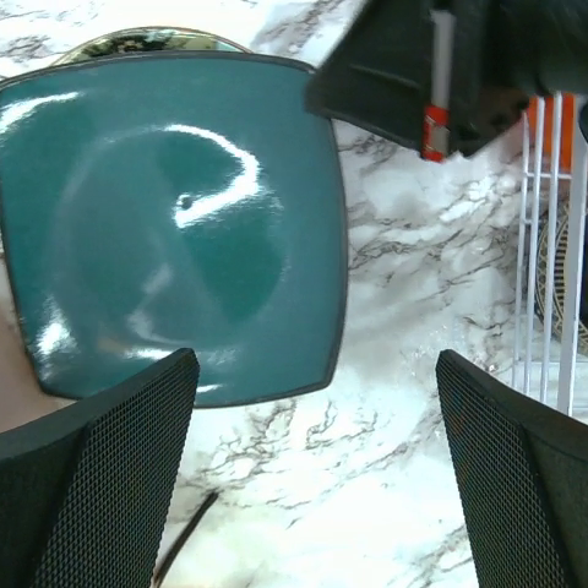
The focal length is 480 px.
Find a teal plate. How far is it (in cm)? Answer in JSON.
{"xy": [168, 183], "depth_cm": 23.1}
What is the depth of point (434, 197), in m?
0.319
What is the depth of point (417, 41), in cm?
17.9
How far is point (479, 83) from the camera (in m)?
0.152
